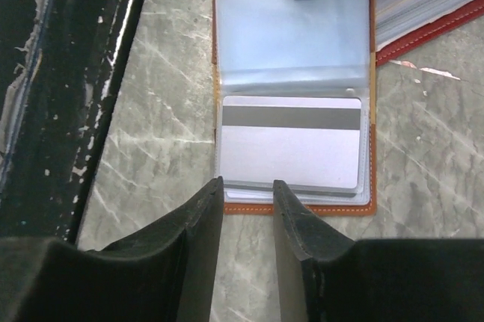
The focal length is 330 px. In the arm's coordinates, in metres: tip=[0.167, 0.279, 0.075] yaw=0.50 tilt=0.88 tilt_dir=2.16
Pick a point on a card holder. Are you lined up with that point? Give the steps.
Card holder: pixel (295, 57)
Where the gripper would land if it went straight down: (260, 176)
Error right in the image ~ 0.023 m
Error up in the image ~ 0.073 m
Image right, in the arm's axes = (cos(yaw), sin(yaw)) = (cos(0.50), sin(0.50)) = (0.878, 0.479)
Image up, in the arm's axes = (-sin(yaw), cos(yaw)) = (-0.479, 0.878)
Move = error right * image right + error up * image up = 0.023 * (0.878, 0.479) + 0.073 * (-0.479, 0.878) = (-0.015, 0.075) m
Goal = tip + move = (0.167, 0.279) + (-0.015, 0.075) = (0.152, 0.354) m
Length of the move = sqrt((-0.015)**2 + 0.075**2) = 0.076 m
Lined up (within 0.02 m)? 0.076 >= 0.02, so no
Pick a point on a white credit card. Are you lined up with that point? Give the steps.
White credit card: pixel (289, 137)
Where the gripper would land if it went straight down: (260, 176)
Error right in the image ~ 0.018 m
Error up in the image ~ 0.024 m
Image right, in the arm's axes = (cos(yaw), sin(yaw)) = (cos(0.50), sin(0.50)) = (0.878, 0.479)
Image up, in the arm's axes = (-sin(yaw), cos(yaw)) = (-0.479, 0.878)
Move = error right * image right + error up * image up = 0.018 * (0.878, 0.479) + 0.024 * (-0.479, 0.878) = (0.004, 0.030) m
Goal = tip + move = (0.167, 0.279) + (0.004, 0.030) = (0.171, 0.309) m
Length of the move = sqrt(0.004**2 + 0.030**2) = 0.030 m
Lined up (within 0.02 m)? 0.030 >= 0.02, so no
